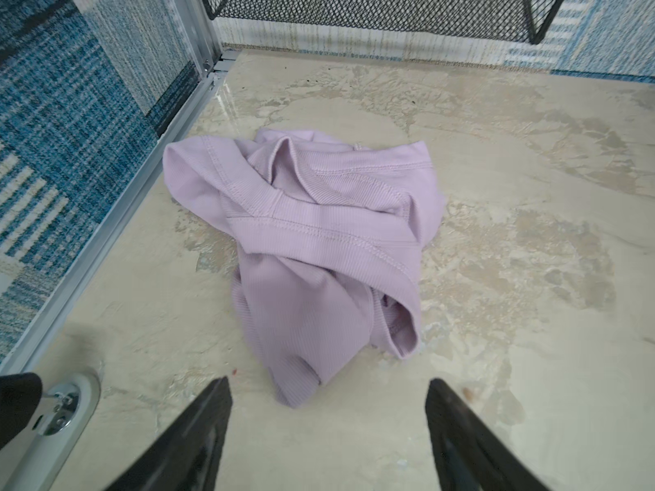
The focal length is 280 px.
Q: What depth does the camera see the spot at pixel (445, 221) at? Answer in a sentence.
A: From the viewpoint of this photo, the spot at pixel (445, 221) is 25.4 cm away.
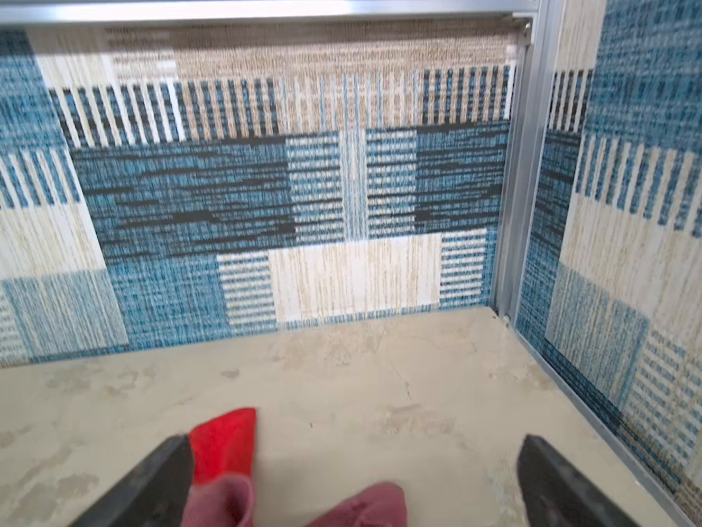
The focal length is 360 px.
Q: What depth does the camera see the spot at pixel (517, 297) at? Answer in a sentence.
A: From the viewpoint of this photo, the spot at pixel (517, 297) is 55.4 cm away.
